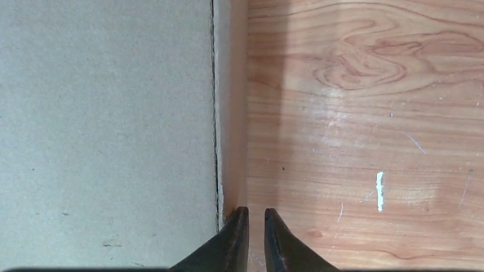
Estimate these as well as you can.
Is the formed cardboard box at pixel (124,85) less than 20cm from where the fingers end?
Yes.

